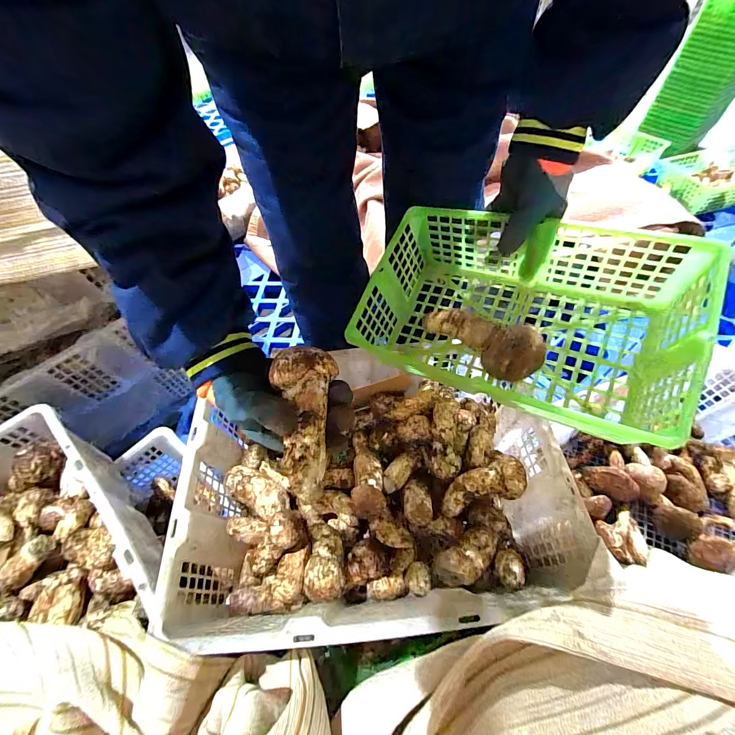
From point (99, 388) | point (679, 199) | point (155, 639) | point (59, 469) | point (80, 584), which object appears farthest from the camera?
point (679, 199)

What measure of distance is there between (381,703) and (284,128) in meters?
0.648

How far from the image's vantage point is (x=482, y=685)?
0.327 m

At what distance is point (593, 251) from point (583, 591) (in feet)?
1.181

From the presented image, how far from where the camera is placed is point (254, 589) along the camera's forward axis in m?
0.430

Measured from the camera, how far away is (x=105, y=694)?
295 millimetres

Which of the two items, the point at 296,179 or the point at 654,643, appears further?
the point at 296,179

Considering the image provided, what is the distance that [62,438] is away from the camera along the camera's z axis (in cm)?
48.2

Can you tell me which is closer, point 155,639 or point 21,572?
point 155,639

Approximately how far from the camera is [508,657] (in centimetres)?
33.2

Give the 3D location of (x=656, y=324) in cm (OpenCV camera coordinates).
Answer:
(33.6, -5.0, 39.6)

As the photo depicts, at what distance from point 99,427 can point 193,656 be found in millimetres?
590

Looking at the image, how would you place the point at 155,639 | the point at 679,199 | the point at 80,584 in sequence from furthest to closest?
1. the point at 679,199
2. the point at 80,584
3. the point at 155,639

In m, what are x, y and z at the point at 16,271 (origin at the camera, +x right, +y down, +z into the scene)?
(-0.448, -0.122, 0.435)

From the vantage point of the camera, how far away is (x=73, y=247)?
0.451m

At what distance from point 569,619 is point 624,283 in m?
0.364

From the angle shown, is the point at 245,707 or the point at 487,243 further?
the point at 487,243

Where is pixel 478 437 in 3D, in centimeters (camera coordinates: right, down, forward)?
(16.4, 10.4, 50.2)

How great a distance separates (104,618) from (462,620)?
15.31 inches

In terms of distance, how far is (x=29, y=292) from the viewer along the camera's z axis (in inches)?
20.78

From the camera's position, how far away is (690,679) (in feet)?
0.889

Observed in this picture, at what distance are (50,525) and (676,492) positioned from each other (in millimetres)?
1013

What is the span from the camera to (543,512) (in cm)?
42.8
